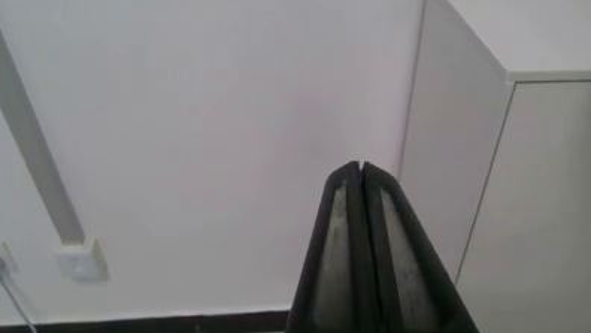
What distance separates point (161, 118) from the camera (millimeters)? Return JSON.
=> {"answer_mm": 697}
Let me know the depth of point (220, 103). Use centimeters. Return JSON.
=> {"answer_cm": 68.8}
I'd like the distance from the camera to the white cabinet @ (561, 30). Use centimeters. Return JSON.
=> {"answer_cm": 44.9}
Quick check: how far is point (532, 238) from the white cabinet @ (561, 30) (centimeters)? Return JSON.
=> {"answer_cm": 21.0}
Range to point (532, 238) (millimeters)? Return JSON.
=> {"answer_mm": 506}
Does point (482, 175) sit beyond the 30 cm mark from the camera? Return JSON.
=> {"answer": true}
